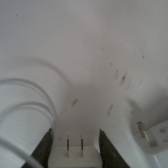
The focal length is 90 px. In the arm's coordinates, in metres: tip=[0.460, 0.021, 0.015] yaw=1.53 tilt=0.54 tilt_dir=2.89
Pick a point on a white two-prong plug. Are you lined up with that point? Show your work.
White two-prong plug: pixel (74, 157)
Spot straight below the gripper: (73, 133)
Gap right in the image ≈ -0.002 m
Gap up in the image ≈ -0.009 m
Image right, in the arm's axes = (cos(yaw), sin(yaw)) = (cos(1.53), sin(1.53)) = (0.041, 0.999)
Image up, in the arm's axes = (-sin(yaw), cos(yaw)) = (-0.999, 0.041)
Move = gap right · image right + gap up · image up = -0.002 · (0.041, 0.999) + (-0.009) · (-0.999, 0.041) = (0.009, -0.002) m
Target = tip + move = (0.460, 0.021) + (0.009, -0.002) = (0.469, 0.019) m
Distance to move = √(0.009² + (-0.002)²) = 0.009 m
Lined up (within 0.02 m)? 0.009 < 0.02, so yes
